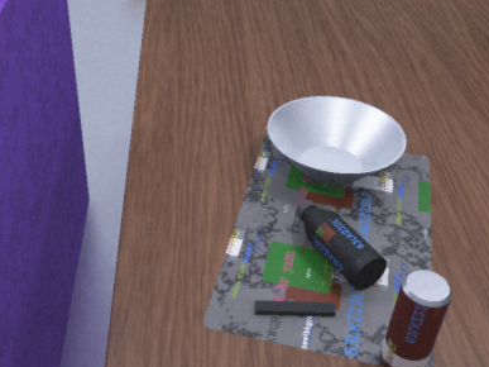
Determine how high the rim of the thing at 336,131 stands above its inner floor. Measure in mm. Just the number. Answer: 64
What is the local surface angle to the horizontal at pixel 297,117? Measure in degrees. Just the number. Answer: 50
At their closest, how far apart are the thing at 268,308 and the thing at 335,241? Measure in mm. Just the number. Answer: 35
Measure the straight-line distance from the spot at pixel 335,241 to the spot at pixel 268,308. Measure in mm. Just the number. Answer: 131
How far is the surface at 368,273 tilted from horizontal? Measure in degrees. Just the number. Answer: 90
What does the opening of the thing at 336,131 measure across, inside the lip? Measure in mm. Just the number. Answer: 213
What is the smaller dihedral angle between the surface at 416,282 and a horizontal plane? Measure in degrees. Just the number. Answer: 0
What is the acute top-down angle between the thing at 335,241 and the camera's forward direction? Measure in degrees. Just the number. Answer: 34
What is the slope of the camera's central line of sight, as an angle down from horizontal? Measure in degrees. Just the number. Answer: 38
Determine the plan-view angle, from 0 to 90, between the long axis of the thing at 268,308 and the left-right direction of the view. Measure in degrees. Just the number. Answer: 2
